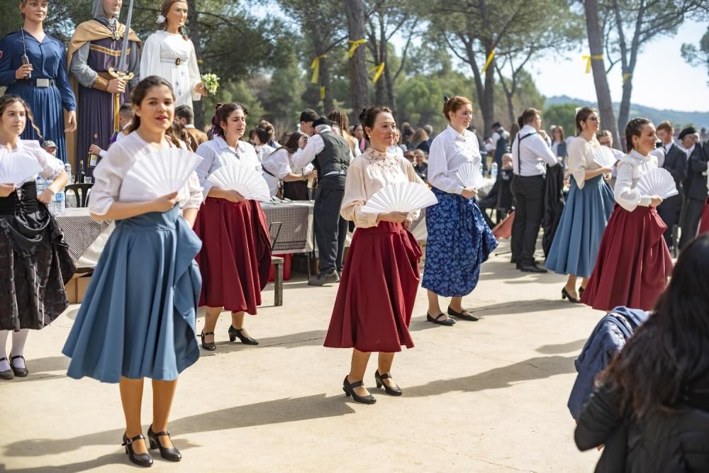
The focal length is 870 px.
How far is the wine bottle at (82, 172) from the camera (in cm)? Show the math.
Edge pixels: (81, 159), (82, 183)
True span ~ 23.1 cm
Span in the image = sqrt((82 - 81)**2 + (183 - 159)**2) = 24 px
Distance = focal length * true span / span in the image = 870 * 23.1 / 24 = 837.4 cm
